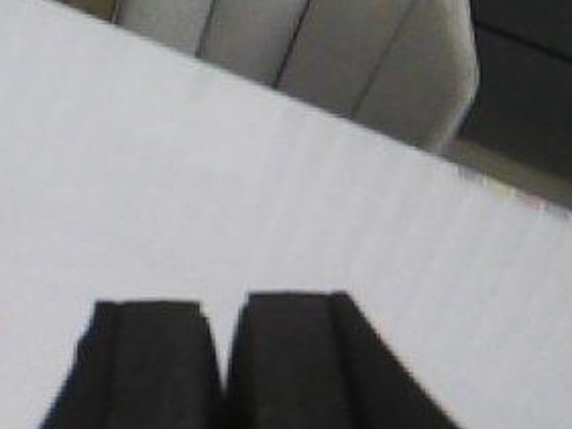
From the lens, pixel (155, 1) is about 122 centimeters away.
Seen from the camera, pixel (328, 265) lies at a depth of 65 centimeters.
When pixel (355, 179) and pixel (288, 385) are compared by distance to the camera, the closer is pixel (288, 385).
